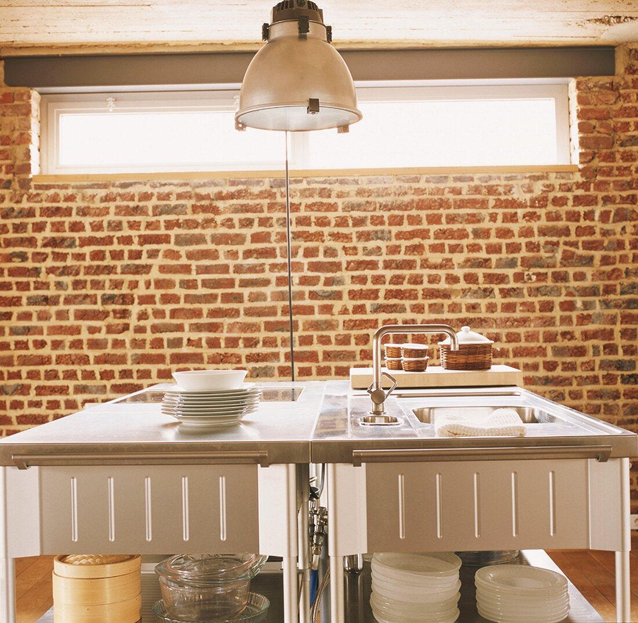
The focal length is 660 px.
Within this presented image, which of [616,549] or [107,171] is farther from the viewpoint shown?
[107,171]

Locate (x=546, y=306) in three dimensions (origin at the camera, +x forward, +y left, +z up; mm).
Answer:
(4160, -1424, 33)

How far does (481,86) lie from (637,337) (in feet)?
6.22

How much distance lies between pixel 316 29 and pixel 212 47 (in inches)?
85.5

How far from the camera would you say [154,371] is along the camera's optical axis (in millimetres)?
4184

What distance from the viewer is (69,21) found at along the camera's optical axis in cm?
376

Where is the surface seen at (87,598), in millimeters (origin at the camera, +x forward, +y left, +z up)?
(1845, 644, -800)

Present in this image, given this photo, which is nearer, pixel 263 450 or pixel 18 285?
pixel 263 450

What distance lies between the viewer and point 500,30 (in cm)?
399

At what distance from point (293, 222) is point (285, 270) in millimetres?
303

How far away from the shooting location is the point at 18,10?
3.62 metres

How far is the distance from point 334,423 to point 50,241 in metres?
2.92

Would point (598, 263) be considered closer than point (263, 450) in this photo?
No

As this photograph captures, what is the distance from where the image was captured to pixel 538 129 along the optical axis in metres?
4.34

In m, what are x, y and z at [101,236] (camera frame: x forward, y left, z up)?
(4.20, 1.38, 0.48)

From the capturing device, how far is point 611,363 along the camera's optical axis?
415 cm

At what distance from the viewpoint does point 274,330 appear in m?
4.18

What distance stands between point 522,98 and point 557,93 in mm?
225

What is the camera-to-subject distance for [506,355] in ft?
13.6

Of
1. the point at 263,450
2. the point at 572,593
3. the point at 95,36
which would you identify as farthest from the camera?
the point at 95,36

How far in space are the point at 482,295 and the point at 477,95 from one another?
1.32m

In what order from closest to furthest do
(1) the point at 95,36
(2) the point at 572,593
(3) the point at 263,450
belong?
(3) the point at 263,450 < (2) the point at 572,593 < (1) the point at 95,36

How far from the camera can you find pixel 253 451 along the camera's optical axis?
1.68 m
